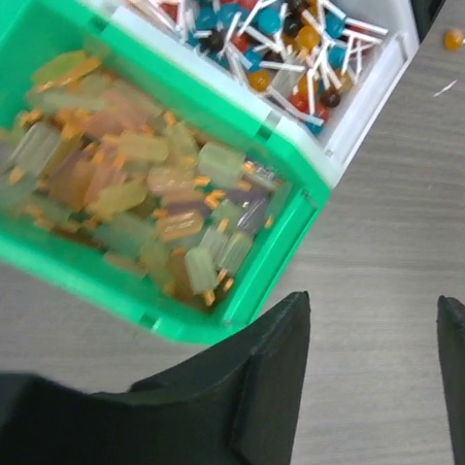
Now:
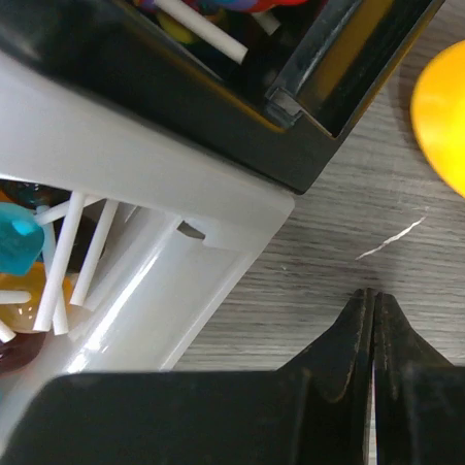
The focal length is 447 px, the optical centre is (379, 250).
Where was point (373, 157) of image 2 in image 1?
[434, 54]
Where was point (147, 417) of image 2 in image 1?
on the gripper
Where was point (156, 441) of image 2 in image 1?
on the gripper
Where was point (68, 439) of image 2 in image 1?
on the gripper
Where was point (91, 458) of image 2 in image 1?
on the gripper
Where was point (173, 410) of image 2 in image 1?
on the gripper
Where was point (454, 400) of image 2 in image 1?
on the gripper
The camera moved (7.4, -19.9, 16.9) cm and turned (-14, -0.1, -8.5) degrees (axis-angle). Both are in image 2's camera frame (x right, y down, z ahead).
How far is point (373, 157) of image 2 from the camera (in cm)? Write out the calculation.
Match in image 1: (434, 54)
Lens distortion: small
With the camera's turn undone = (434, 54) rotated by (14, 0.1, 8.5) degrees = (485, -82)
Disparity in y = -82 - 157 = -239 px
Pixels from centre = -82 - 250 = -332 px
Depth = (focal length · move down - pixels from centre · move ahead) / disparity = (447 · (-19.9) - (-332) · 16.9) / (-239) = (-8895.3 - (-5610.8)) / (-239) = -3284.5 / (-239) = 13.7 cm
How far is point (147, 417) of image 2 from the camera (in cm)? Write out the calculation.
Match in image 1: it moves with the camera, so can't triangulate
Estimated depth ≈ 3.2 cm
